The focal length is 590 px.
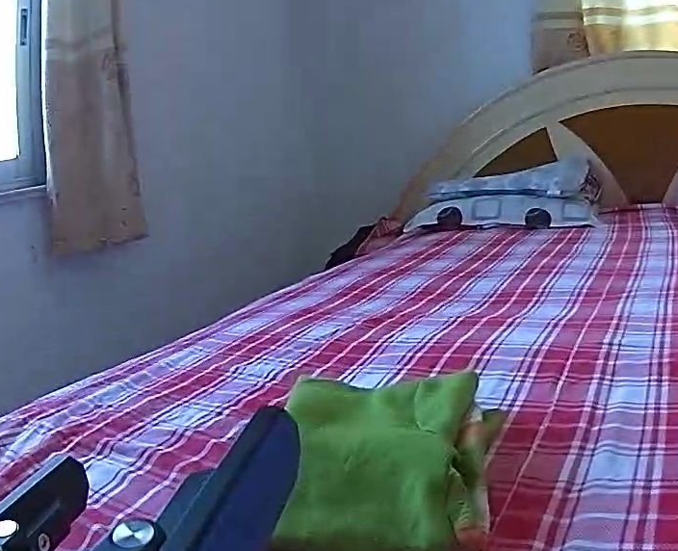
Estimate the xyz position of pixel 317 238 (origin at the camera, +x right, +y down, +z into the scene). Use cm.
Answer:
(-9.1, -15.1, 246.7)

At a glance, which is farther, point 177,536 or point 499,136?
point 499,136

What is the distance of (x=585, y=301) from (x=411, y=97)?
144.2 centimetres

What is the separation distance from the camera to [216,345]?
93.8 cm

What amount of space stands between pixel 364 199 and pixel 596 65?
1020 millimetres

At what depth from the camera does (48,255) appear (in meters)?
1.563

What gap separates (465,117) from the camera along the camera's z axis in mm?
2059

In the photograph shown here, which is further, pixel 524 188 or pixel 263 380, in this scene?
pixel 524 188

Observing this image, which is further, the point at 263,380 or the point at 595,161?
the point at 595,161

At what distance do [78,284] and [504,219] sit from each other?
1274 mm

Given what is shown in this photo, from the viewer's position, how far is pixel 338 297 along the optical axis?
1156 mm

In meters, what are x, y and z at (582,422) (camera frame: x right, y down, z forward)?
(0.234, 0.148, 0.538)

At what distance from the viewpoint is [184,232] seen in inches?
76.07

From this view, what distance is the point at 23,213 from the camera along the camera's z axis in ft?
4.928

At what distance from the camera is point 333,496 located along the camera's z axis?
418 millimetres

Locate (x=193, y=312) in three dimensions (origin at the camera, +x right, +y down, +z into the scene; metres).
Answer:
(-0.497, 0.124, 1.964)

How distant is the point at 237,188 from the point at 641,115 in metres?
1.424

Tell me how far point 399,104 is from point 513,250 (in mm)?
1025

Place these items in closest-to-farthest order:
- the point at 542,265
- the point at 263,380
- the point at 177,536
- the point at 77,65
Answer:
the point at 177,536, the point at 263,380, the point at 542,265, the point at 77,65

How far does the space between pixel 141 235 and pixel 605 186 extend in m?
1.461

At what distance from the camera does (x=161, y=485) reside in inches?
21.11

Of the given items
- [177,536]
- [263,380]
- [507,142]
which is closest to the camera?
[177,536]

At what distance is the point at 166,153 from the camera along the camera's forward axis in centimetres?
186.8
